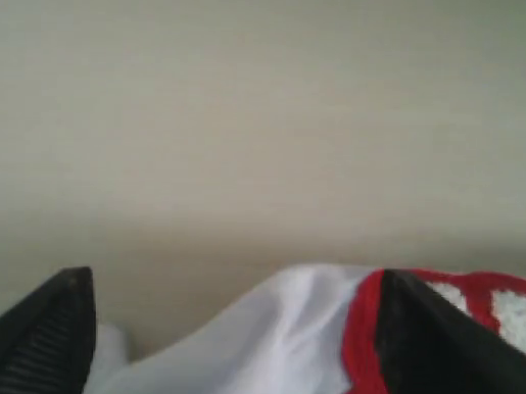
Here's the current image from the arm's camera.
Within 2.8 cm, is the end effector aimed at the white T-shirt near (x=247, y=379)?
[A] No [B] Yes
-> A
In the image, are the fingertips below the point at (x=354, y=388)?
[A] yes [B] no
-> B
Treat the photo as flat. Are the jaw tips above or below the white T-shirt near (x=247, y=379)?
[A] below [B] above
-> B
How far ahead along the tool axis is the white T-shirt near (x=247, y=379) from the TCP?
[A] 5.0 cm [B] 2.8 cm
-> A
